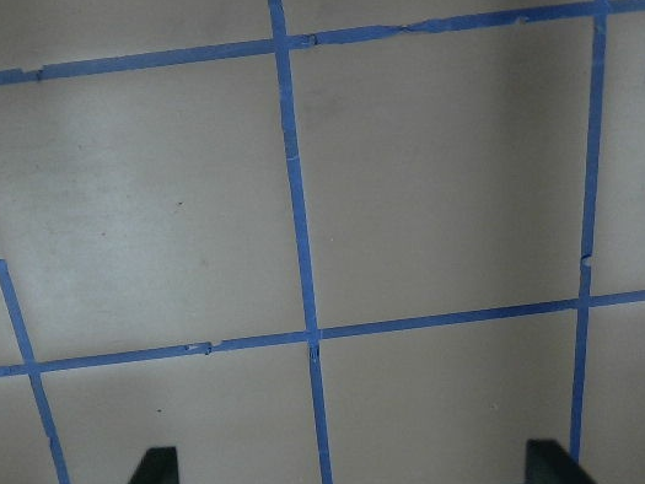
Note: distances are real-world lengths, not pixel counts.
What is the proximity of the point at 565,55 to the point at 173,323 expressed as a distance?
1.239 ft

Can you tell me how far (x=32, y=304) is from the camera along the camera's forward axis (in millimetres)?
470

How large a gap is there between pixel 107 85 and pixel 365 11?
0.646 ft

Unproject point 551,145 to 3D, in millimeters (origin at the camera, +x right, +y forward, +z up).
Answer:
(180, 458, 76)

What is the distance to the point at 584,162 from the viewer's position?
46.5cm

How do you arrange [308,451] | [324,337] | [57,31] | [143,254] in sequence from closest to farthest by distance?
[57,31]
[143,254]
[324,337]
[308,451]

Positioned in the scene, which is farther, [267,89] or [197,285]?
[197,285]

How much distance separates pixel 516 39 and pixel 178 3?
24.9cm

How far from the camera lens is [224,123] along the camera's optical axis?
435 millimetres

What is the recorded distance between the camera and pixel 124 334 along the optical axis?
48.5cm

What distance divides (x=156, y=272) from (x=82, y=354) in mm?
103

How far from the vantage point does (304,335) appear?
0.497m

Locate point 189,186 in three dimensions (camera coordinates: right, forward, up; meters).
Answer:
(-0.105, 0.448, 0.044)

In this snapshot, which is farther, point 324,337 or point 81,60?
point 324,337

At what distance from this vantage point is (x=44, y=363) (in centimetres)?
48.8

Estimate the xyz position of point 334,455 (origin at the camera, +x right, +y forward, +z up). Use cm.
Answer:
(1.2, 53.9, -20.2)

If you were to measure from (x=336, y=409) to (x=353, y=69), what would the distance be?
0.298m

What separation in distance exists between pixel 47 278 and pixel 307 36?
28.5 centimetres

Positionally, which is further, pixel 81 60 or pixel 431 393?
pixel 431 393

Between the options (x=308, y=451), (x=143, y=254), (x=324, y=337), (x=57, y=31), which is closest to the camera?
(x=57, y=31)

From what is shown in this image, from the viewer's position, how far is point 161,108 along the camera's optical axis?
0.428 metres

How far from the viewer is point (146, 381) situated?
0.501 m

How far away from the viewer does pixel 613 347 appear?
522mm
